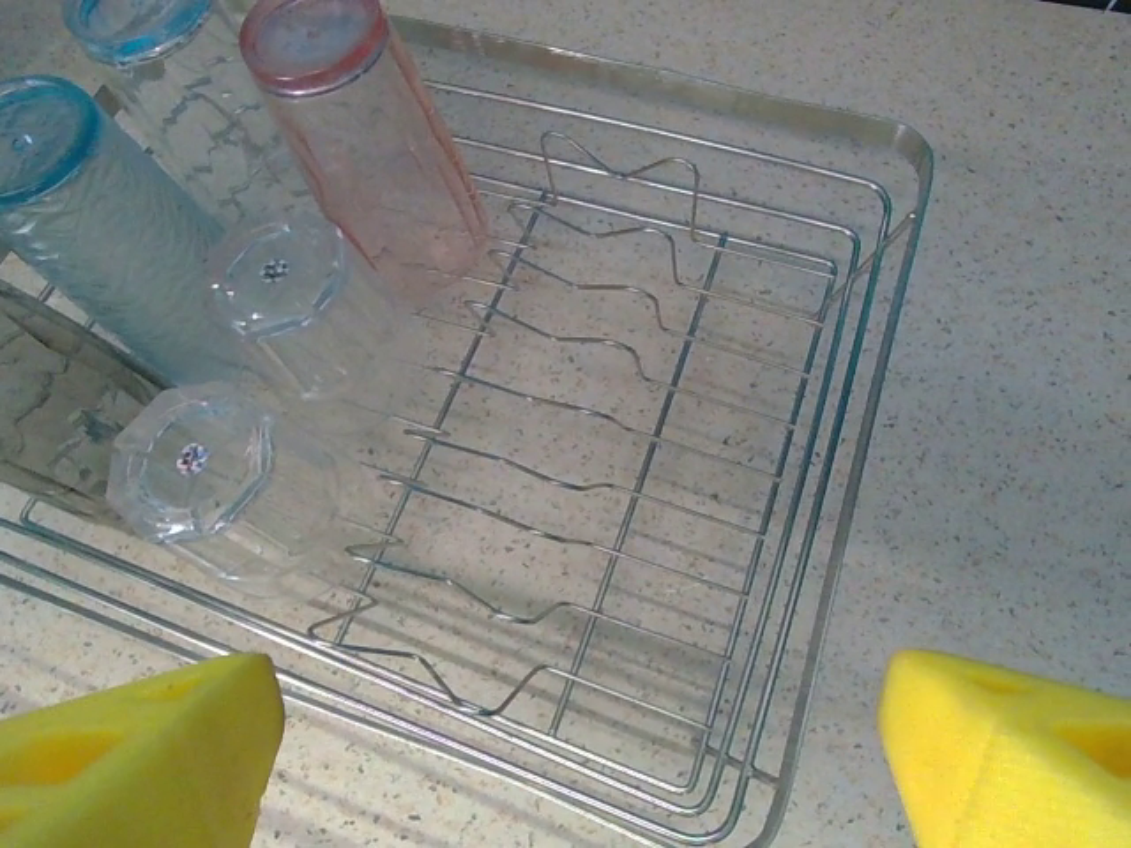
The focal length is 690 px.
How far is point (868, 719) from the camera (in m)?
0.314
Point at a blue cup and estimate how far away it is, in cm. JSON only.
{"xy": [98, 221], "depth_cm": 28.2}
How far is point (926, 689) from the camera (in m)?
0.082
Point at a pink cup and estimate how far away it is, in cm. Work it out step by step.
Location: (363, 133)
Opposite edges: (303, 168), (432, 101)
Size in the image = √((432 - 303)² + (168 - 101)²) = 145 px
Real size ≈ 6.7 cm
Distance from the camera = focal length × real size / size in the image = 690 × 6.7 / 145 = 31.9 cm
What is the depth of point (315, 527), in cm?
30.1
